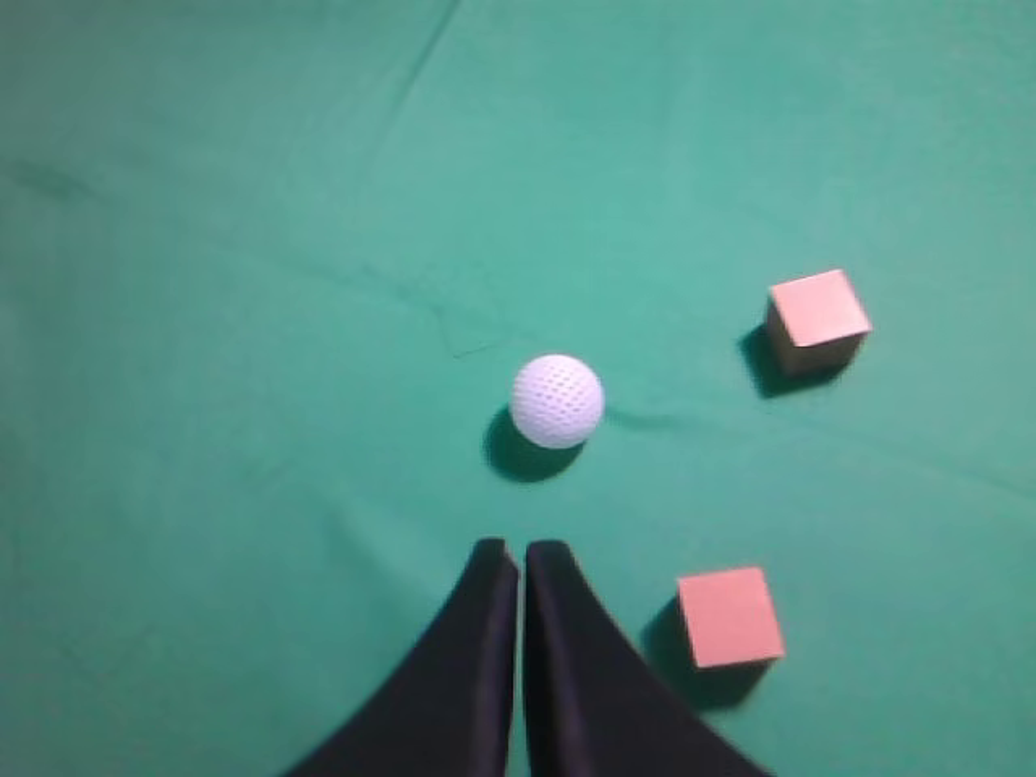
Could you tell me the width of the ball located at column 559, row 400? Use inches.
1.5 in.
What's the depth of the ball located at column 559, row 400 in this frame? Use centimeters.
32.6 cm.
